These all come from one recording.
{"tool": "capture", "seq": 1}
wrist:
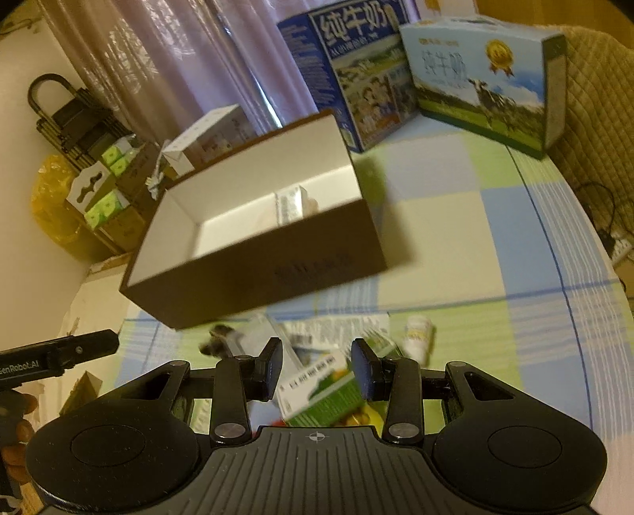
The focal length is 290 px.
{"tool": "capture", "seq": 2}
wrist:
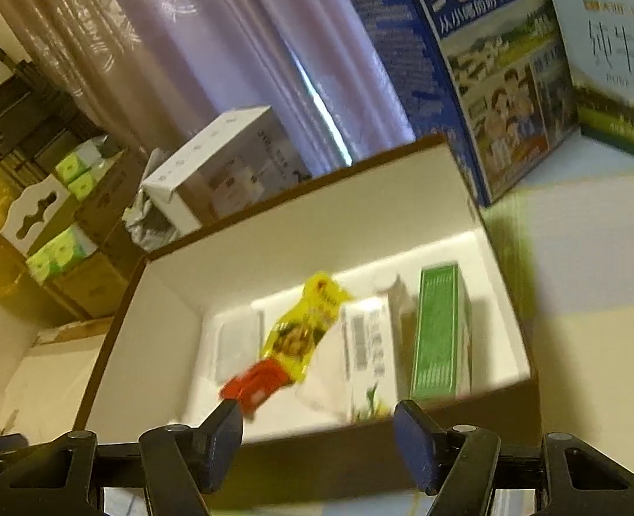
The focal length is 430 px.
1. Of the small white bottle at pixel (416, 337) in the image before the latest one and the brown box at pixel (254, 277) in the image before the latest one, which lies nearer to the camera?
The small white bottle.
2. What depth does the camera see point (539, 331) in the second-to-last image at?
23.4 cm.
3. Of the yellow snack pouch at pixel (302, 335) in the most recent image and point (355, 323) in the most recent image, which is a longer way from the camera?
The yellow snack pouch at pixel (302, 335) in the most recent image.
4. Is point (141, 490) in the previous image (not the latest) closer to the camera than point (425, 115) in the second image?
Yes.
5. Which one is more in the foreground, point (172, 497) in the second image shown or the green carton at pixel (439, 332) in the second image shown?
Point (172, 497) in the second image shown.
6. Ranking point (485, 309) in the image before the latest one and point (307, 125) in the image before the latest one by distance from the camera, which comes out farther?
Point (307, 125) in the image before the latest one.
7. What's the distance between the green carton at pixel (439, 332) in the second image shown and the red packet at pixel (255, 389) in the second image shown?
18.5 cm.
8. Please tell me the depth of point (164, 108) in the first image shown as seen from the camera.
138.2 cm.
